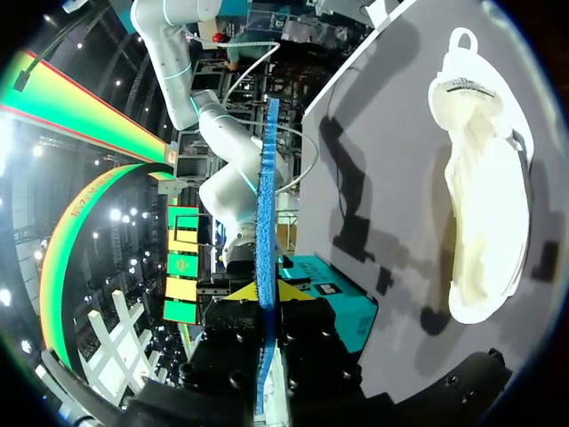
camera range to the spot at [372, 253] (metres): 0.35
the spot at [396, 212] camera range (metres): 0.29
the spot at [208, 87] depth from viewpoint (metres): 1.96
